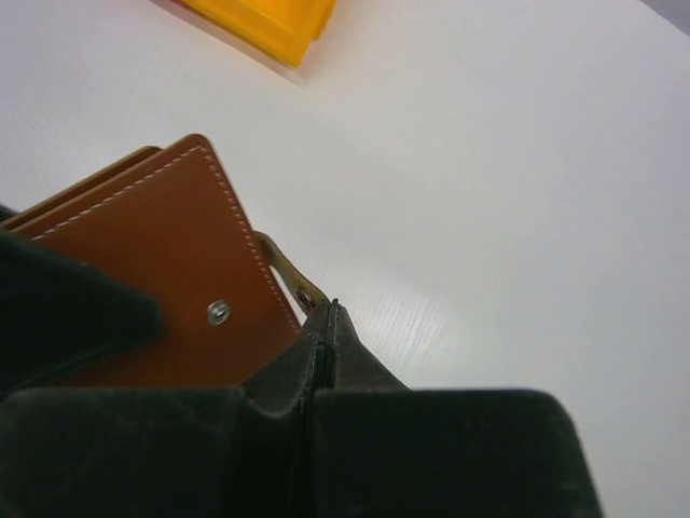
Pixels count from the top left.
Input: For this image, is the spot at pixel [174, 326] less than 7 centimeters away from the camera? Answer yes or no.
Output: no
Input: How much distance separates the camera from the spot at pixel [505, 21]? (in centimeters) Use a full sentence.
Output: The spot at pixel [505, 21] is at a depth of 48.4 centimeters.
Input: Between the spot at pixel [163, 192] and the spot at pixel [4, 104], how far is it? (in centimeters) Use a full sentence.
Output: The direct distance between the spot at pixel [4, 104] and the spot at pixel [163, 192] works out to 36.0 centimeters.
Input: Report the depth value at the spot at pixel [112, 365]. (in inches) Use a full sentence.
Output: Along the camera's viewing axis, the spot at pixel [112, 365] is 4.7 inches out.
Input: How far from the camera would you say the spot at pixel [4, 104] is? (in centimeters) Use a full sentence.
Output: The range from the camera to the spot at pixel [4, 104] is 35.7 centimeters.
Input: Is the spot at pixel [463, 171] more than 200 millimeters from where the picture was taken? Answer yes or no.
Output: yes
